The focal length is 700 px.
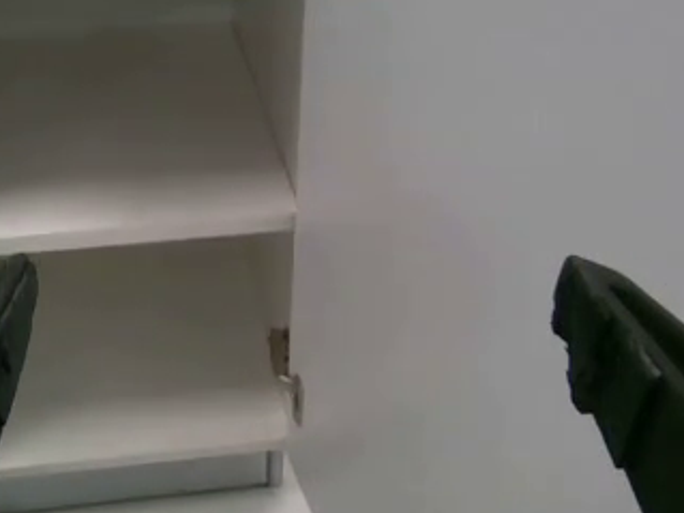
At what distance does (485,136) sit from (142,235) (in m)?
0.328

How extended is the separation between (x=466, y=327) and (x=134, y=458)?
0.470 m

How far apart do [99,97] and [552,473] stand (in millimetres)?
595

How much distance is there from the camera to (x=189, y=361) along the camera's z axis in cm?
77.5

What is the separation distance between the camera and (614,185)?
0.767ft

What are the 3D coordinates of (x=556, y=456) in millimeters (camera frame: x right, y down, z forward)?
(81, 77, 279)

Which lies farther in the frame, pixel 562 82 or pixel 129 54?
pixel 129 54

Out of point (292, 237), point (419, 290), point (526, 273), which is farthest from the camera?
point (292, 237)

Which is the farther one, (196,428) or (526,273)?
(196,428)

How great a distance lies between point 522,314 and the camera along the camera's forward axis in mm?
288

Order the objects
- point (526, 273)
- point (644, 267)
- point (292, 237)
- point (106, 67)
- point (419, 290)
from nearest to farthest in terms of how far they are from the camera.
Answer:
1. point (644, 267)
2. point (526, 273)
3. point (419, 290)
4. point (292, 237)
5. point (106, 67)

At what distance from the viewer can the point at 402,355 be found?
0.407 m

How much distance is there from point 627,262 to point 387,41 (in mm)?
184

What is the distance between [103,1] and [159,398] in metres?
0.486

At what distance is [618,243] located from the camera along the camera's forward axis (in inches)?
9.31

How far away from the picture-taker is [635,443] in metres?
0.104

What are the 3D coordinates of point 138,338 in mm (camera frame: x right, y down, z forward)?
(-240, 96, 793)

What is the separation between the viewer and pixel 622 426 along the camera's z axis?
105 mm

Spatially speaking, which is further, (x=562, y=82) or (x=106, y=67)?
(x=106, y=67)

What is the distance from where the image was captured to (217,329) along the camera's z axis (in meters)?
0.812

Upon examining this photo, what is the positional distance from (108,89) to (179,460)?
40.7 cm

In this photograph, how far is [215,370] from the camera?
771mm

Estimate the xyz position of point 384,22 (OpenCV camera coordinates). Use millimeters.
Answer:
(20, -117, 365)
